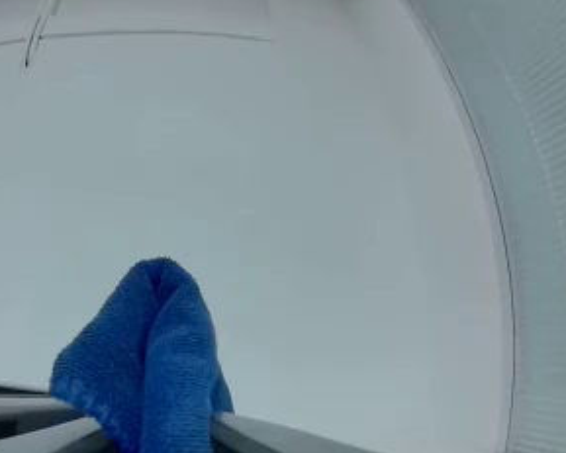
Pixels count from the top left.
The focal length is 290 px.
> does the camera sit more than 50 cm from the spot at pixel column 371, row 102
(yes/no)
yes
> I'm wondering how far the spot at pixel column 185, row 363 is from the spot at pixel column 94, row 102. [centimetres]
92.1
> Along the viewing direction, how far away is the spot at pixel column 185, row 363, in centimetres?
8.3
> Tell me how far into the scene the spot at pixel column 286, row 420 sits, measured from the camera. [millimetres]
709
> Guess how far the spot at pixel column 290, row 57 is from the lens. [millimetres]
1061
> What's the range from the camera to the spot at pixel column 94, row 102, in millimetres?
729
